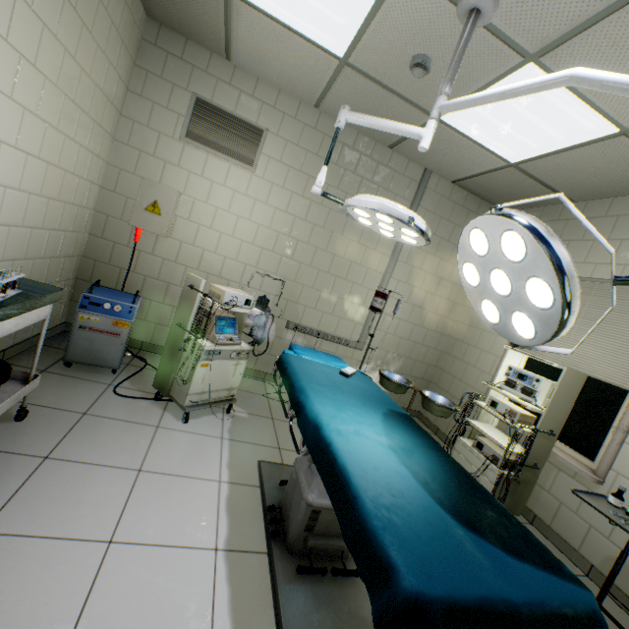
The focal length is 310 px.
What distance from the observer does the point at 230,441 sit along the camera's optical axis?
2.58 meters

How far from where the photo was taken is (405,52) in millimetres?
2348

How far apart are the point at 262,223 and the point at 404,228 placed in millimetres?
2138

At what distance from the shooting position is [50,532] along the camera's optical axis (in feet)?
4.71

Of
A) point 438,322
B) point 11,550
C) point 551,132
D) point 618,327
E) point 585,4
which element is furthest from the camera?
point 438,322

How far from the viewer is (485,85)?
94.7 inches

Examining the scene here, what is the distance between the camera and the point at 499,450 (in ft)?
9.62

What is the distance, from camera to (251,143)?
11.5ft

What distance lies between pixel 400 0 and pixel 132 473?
11.0 feet

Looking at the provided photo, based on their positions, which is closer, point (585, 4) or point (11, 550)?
point (11, 550)

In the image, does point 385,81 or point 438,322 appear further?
point 438,322

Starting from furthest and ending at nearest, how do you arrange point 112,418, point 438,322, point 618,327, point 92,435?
point 438,322 > point 618,327 > point 112,418 > point 92,435

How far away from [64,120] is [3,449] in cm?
228

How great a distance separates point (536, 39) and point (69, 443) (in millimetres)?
3785

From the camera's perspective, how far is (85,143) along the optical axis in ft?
8.91

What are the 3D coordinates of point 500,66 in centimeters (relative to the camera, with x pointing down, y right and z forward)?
(-171, 128, 217)

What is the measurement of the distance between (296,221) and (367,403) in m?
2.60

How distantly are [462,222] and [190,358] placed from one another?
3.94 m

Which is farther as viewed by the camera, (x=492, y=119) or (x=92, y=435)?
(x=492, y=119)

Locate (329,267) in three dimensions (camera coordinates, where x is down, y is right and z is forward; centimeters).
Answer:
(-60, 20, 405)

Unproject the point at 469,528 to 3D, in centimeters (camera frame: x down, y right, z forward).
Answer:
(72, 52, 106)

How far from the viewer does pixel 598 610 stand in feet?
3.01

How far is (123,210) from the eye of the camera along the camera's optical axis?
3.36 metres
